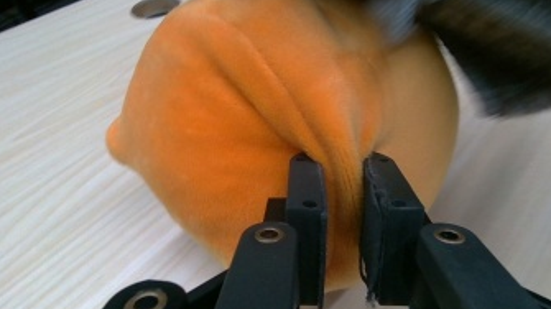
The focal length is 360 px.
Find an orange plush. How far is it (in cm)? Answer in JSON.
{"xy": [273, 78], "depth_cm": 11.3}
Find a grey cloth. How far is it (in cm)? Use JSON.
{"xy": [540, 27], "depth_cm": 9.6}
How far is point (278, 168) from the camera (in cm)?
10.6
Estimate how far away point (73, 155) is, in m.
0.23
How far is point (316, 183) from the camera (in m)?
0.09
